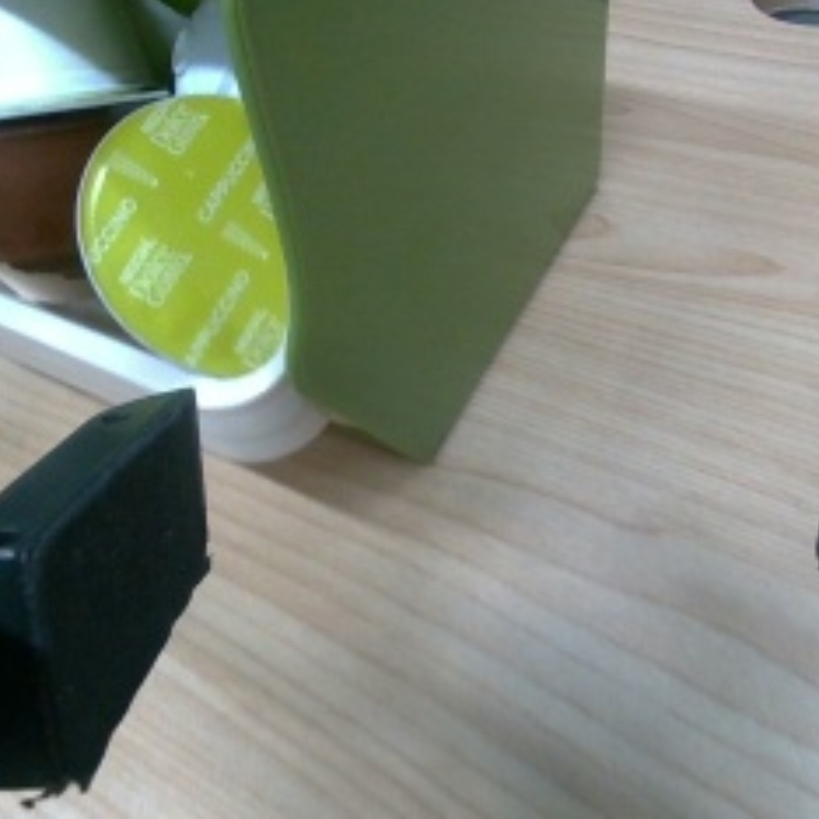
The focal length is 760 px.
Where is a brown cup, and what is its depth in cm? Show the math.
Position in the image: (1, 162)
Edge pixels: (15, 120), (15, 267)
Apparent size = 267 - 120 = 147 px
Physical size ≈ 2.8 cm
Depth = focal length · physical size / apparent size = 760 · 2.8 / 147 = 14.5 cm
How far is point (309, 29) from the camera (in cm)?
10.0
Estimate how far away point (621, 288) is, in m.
0.219
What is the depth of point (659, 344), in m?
0.204
